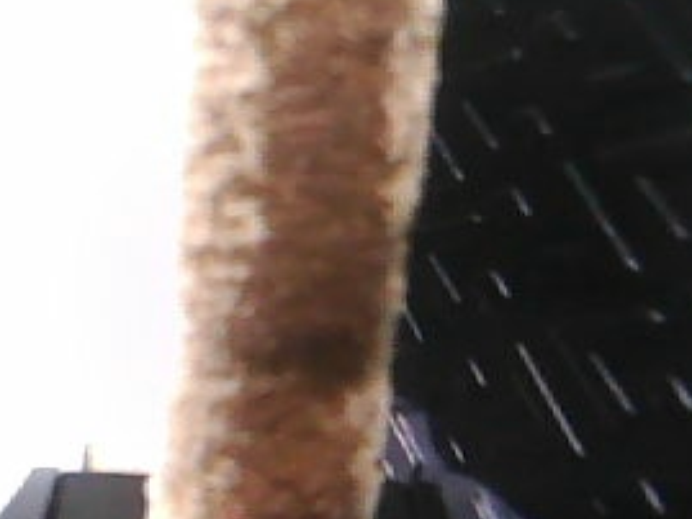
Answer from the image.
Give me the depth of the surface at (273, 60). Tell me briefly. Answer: The depth of the surface at (273, 60) is 7.4 cm.
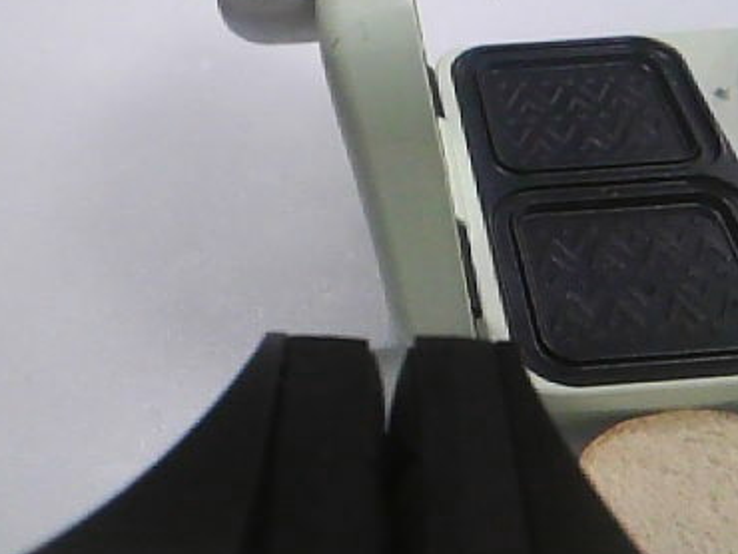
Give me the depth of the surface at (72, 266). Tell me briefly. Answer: The depth of the surface at (72, 266) is 55.9 cm.
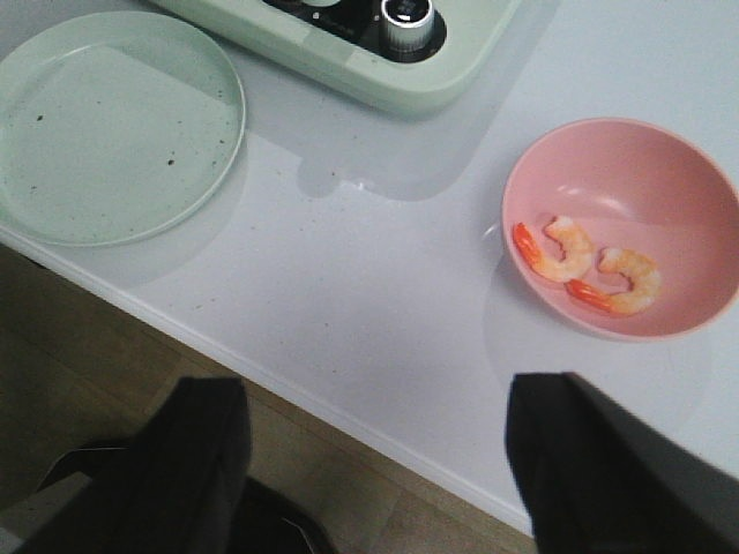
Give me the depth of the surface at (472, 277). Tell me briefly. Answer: The depth of the surface at (472, 277) is 36.5 cm.
